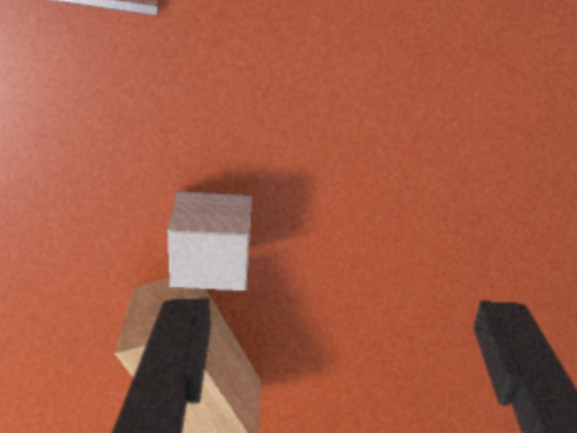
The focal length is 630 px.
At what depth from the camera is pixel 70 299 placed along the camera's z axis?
265 mm

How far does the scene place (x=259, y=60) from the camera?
20.6cm

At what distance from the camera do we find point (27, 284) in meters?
0.260

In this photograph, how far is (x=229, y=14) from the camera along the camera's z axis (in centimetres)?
19.7

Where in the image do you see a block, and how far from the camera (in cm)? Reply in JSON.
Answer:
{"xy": [209, 241], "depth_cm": 21.7}
